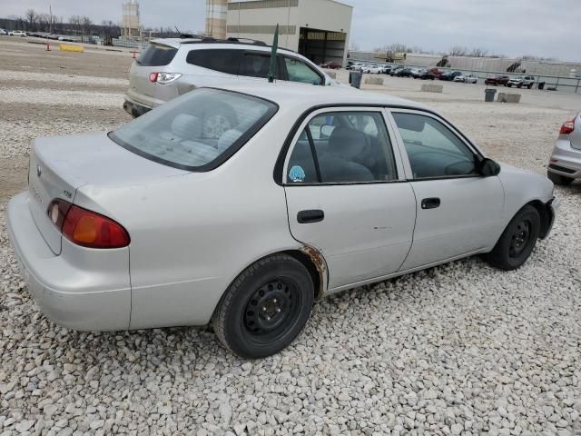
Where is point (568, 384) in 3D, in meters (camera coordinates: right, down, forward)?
(1.76, 1.05, 2.94)

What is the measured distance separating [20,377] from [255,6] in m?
84.1

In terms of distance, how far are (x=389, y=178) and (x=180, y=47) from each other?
6123 mm

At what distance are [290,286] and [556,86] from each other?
58.3 m

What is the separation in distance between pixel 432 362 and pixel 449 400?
0.33m

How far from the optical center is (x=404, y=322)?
345 centimetres

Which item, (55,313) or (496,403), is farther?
(496,403)

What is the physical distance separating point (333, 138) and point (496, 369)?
73.0 inches

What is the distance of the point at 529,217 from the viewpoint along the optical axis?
443 centimetres

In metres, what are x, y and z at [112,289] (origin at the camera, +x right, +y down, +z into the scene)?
(-0.84, 0.34, 2.20)

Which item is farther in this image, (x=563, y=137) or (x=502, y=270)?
(x=563, y=137)

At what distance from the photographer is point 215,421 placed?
2.41 metres

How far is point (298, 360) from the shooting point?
2.94 meters

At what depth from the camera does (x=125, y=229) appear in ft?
7.13

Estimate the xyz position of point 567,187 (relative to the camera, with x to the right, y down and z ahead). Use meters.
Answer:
(4.84, -0.53, 8.12)

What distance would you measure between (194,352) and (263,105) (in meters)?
1.60

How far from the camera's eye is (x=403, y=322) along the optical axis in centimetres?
345

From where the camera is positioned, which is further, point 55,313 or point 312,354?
point 312,354

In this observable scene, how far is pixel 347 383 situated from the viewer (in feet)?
9.08

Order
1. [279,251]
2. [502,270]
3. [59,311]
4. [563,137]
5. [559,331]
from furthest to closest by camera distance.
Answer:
[563,137]
[502,270]
[559,331]
[279,251]
[59,311]

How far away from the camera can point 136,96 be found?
8406mm

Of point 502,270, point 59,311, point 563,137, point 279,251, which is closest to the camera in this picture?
point 59,311

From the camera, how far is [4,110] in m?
9.98
